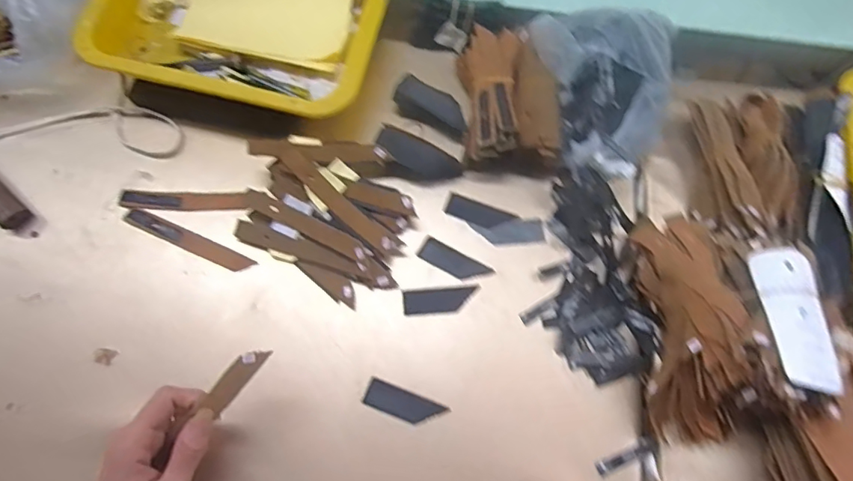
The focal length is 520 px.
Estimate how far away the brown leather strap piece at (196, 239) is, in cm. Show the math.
Opposite edges: (126, 213), (249, 268)
Real size ≈ 11.7 cm
Size in the image = sqrt((249 - 126)^2 + (268 - 213)^2) = 135 px
Depth = focal length * real size / size in the image = 520 * 11.7 / 135 = 45.1 cm
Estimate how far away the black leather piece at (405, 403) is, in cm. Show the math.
Opposite edges: (370, 381), (447, 412)
Real size ≈ 6.7 cm
Size in the image = sqrt((447 - 370)^2 + (412 - 381)^2) = 83 px
Depth = focal length * real size / size in the image = 520 * 6.7 / 83 = 42.0 cm
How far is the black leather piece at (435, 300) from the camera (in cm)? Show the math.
Opposite edges: (402, 293), (478, 288)
Real size ≈ 6.6 cm
Size in the image = sqrt((478 - 402)^2 + (293 - 288)^2) = 76 px
Depth = focal length * real size / size in the image = 520 * 6.6 / 76 = 45.2 cm
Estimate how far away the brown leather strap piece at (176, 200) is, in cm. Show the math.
Opposite edges: (119, 199), (248, 202)
Real size ≈ 11.6 cm
Size in the image = sqrt((248 - 119)^2 + (202 - 199)^2) = 129 px
Depth = focal length * real size / size in the image = 520 * 11.6 / 129 = 46.8 cm
